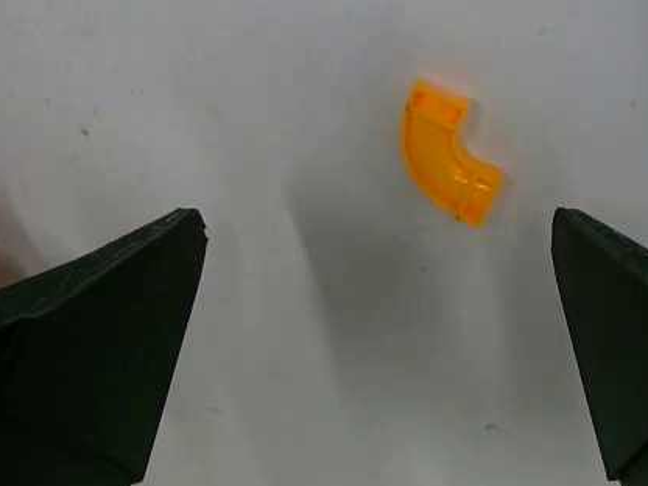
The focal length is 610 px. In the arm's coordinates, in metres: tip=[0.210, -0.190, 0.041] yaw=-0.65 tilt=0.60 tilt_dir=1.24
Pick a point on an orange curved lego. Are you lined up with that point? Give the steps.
Orange curved lego: pixel (447, 153)
Spot straight below the gripper: (400, 179)
Gap right in the image: about 0.015 m
Gap up in the image: about 0.010 m
Image right, in the arm's axes = (cos(yaw), sin(yaw)) = (cos(-0.65), sin(-0.65)) = (0.796, -0.605)
Image up, in the arm's axes = (-sin(yaw), cos(yaw)) = (0.605, 0.796)
Move = gap right * image right + gap up * image up = 0.015 * (0.796, -0.605) + 0.010 * (0.605, 0.796) = (0.018, -0.001) m
Goal = tip + move = (0.210, -0.190) + (0.018, -0.001) = (0.228, -0.191) m
Distance to move = sqrt(0.018^2 + (-0.001)^2) = 0.018 m
Lined up (within 0.02 m)? 0.018 < 0.02, so yes
